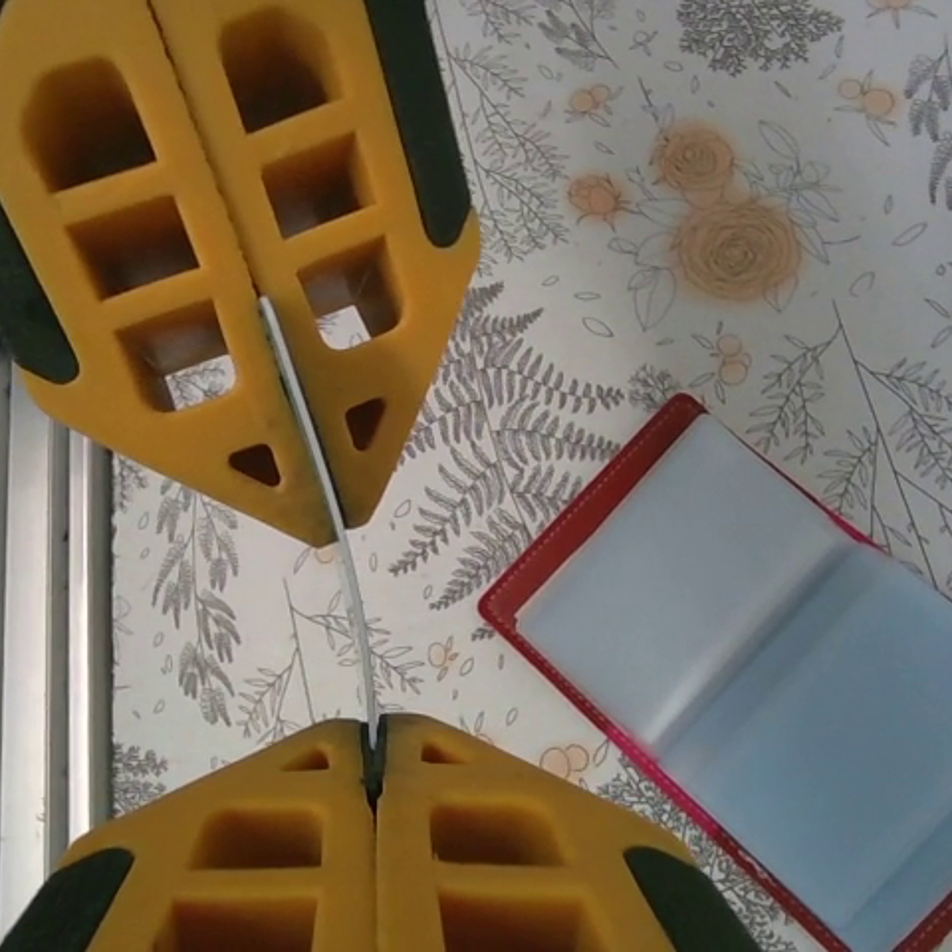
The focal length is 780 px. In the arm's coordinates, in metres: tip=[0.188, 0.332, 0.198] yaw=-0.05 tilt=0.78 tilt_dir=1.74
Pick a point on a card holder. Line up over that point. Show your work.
Card holder: pixel (808, 695)
Going straight down, the gripper lands at: (493, 729)
Gap right in the image ≈ 0.098 m
Gap up in the image ≈ 0.010 m
Image right, in the arm's axes = (cos(yaw), sin(yaw)) = (cos(-0.05), sin(-0.05)) = (0.999, -0.050)
Image up, in the arm's axes = (-sin(yaw), cos(yaw)) = (0.050, 0.999)
Move = gap right · image right + gap up · image up = 0.098 · (0.999, -0.050) + 0.010 · (0.050, 0.999) = (0.098, 0.005) m
Target = tip + move = (0.188, 0.332) + (0.098, 0.005) = (0.286, 0.337) m
Distance to move = √(0.098² + 0.005²) = 0.098 m
Lined up to begin with (within 0.02 m)? 0.098 ≥ 0.02, so no
